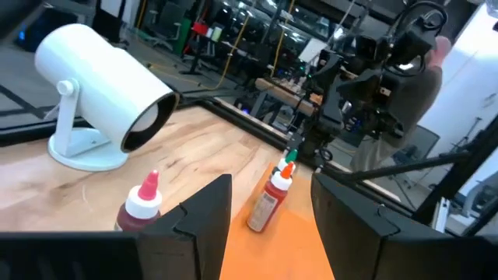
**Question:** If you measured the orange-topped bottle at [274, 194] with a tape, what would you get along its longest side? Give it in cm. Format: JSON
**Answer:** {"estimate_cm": 11.7}

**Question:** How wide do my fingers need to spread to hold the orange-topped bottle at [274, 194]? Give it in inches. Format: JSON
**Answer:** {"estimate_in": 1.2}

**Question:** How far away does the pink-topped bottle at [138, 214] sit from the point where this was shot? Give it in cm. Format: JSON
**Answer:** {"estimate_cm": 20.6}

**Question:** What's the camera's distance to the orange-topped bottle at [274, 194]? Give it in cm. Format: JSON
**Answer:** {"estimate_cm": 36.0}

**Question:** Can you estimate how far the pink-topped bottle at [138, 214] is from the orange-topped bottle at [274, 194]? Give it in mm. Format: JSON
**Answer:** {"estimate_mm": 199}

